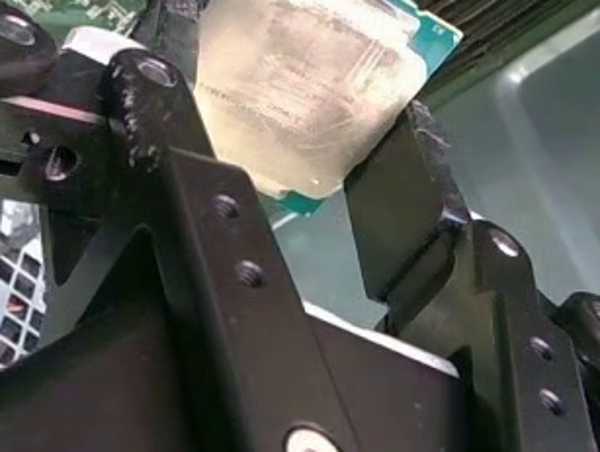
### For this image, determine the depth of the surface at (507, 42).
About 30.1 centimeters.

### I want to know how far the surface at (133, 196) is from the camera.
Approximately 9.3 centimeters.

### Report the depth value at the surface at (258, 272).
Estimated at 8.2 centimeters.

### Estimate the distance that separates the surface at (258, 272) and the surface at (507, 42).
Somewhere around 24.7 centimeters.

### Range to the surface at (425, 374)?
Roughly 9.4 centimeters from the viewpoint.

